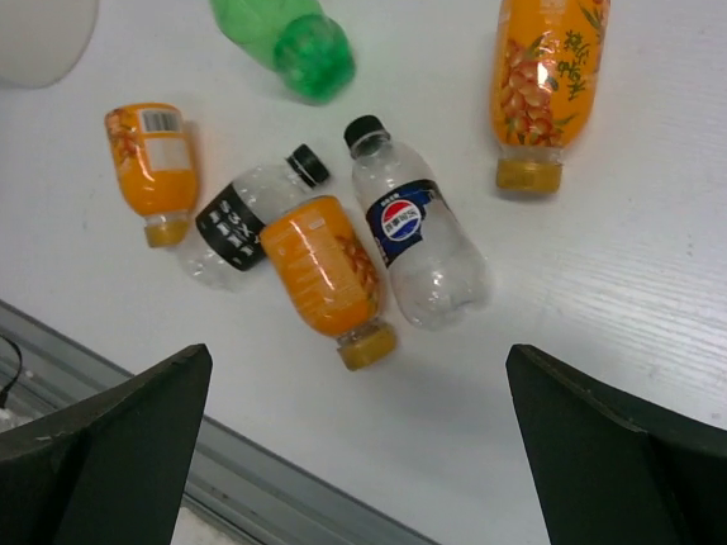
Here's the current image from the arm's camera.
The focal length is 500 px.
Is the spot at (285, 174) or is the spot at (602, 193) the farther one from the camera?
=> spot at (285, 174)
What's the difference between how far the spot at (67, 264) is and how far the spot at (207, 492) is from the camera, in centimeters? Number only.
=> 10.3
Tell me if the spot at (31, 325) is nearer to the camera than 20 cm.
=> No.
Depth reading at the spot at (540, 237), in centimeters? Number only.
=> 33.5
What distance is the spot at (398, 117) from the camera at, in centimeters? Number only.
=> 38.7
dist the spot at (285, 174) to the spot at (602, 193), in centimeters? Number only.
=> 22.4
